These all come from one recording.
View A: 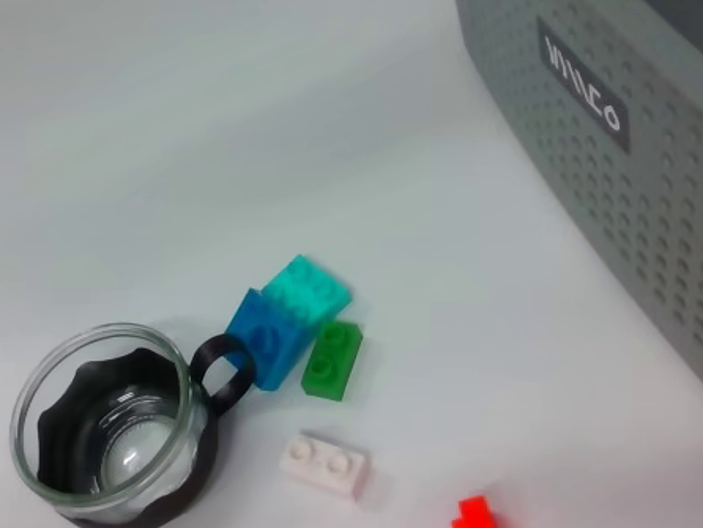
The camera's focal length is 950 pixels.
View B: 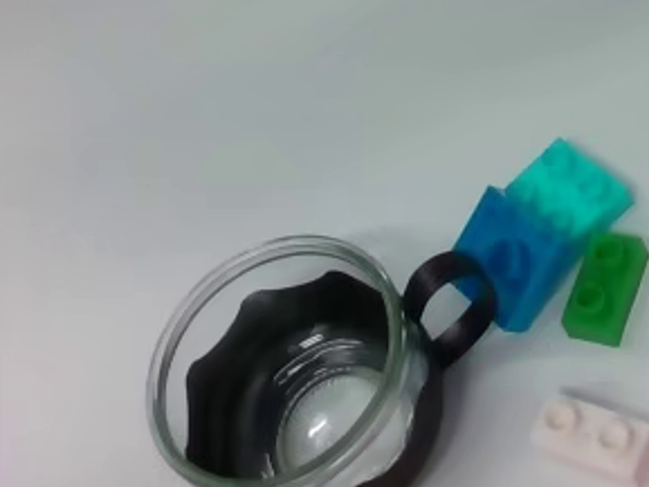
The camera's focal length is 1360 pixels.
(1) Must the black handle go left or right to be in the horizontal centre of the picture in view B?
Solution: left
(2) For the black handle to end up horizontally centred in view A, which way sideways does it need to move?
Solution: right
